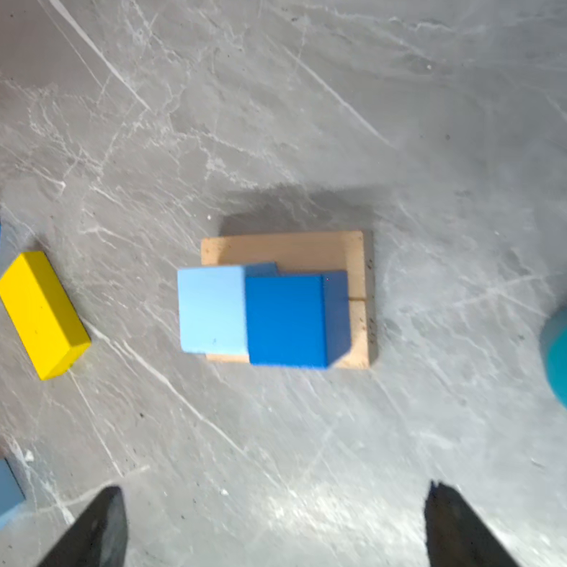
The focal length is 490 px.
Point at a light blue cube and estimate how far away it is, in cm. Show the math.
Position in the image: (210, 310)
Edges: (227, 266), (227, 354)
Size in the image = 354 − 266 = 88 px
Physical size ≈ 3.0 cm
Distance = focal length × physical size ÷ size in the image = 490 × 3.0 ÷ 88 = 16.7 cm
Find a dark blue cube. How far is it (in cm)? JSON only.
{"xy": [285, 320], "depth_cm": 16.8}
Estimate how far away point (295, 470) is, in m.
0.21
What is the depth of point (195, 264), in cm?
23.7
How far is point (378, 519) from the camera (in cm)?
19.9
